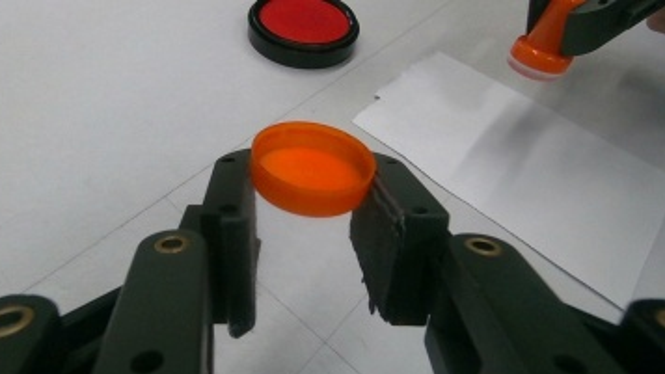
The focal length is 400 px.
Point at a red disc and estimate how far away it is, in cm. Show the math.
Location: (308, 23)
Endpoints: (263, 22), (349, 22)
Apparent span = 349 - 263 = 86 px
True span ~ 5.3 cm
Distance from the camera = focal length * true span / apparent span = 400 * 5.3 / 86 = 24.7 cm
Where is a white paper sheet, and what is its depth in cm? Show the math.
Location: (563, 188)
Endpoints: (400, 78), (651, 245)
Apparent span = sqrt((651 - 400)**2 + (245 - 78)**2) = 301 px
True span ~ 15.0 cm
Distance from the camera = focal length * true span / apparent span = 400 * 15.0 / 301 = 19.9 cm
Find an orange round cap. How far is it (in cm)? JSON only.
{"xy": [293, 144], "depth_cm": 11.6}
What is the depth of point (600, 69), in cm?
27.0
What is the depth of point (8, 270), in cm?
14.9
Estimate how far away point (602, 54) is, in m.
0.281
